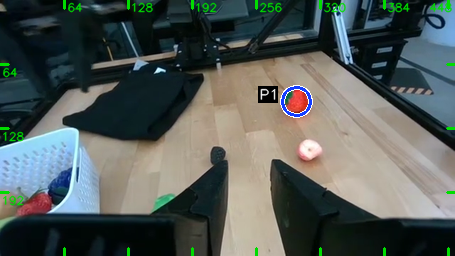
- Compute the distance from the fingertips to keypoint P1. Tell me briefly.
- Around 12.8 inches to keypoint P1.
